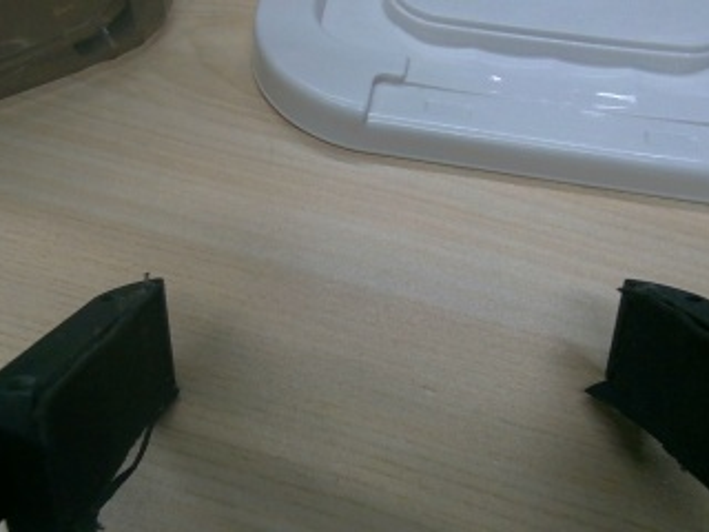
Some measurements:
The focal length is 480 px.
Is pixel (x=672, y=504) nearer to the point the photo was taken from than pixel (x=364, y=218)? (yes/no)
Yes
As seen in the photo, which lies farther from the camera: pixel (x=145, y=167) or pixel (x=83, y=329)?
Pixel (x=145, y=167)
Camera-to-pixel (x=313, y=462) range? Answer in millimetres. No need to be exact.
91 millimetres
